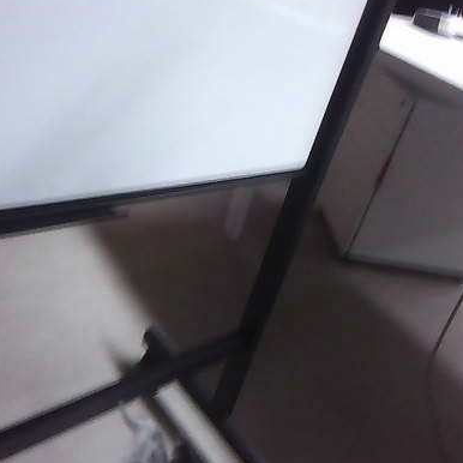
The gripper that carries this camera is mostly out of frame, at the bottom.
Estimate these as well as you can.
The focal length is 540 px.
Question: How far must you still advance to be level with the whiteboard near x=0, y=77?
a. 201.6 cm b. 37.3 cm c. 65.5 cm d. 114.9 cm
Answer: b

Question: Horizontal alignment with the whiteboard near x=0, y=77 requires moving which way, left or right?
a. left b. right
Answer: a

